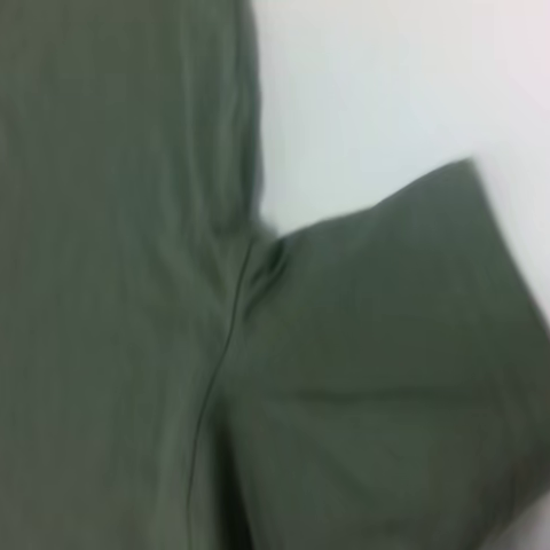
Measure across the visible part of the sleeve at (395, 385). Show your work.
Actual size ≈ 12.2 cm
Endpoints: (234, 457), (541, 321)
Apparent size = sqrt((541 - 234)^2 + (457 - 321)^2) = 336 px
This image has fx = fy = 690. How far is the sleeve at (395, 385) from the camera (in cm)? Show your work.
Depth = focal length * actual size / apparent size = 690 * 12.2 / 336 = 25.1 cm
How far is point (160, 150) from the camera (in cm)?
32.1
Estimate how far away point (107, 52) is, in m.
0.36
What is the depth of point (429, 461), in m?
0.22
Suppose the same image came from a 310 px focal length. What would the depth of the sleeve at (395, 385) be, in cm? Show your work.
Depth = focal length * actual size / apparent size = 310 * 12.2 / 336 = 11.3 cm
